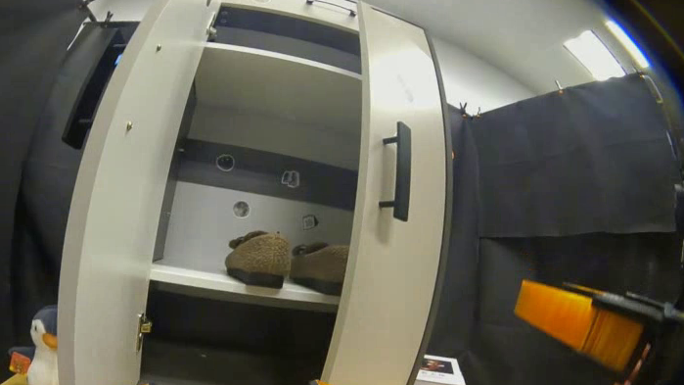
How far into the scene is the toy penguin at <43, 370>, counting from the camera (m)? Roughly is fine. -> 0.25
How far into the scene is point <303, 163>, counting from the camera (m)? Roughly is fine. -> 0.72
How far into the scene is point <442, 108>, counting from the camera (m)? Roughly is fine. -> 0.62
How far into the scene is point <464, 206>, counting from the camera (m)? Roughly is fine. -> 1.26
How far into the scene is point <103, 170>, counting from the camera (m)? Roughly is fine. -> 0.16
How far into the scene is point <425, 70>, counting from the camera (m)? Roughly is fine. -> 0.61
